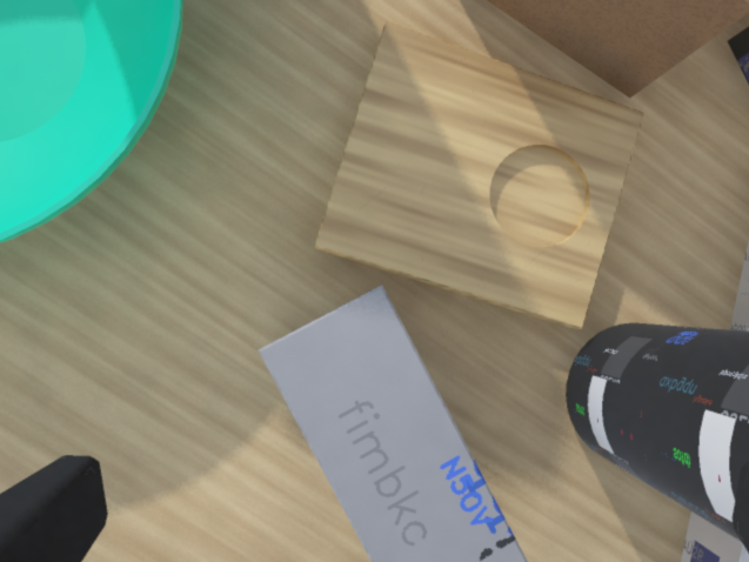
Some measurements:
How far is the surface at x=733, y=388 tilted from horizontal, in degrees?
90
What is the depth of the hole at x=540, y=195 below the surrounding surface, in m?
0.004
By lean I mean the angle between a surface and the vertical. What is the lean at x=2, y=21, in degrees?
90
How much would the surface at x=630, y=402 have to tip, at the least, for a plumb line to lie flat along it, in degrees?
0
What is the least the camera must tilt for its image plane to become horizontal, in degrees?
3
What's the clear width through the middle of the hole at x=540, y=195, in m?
0.037
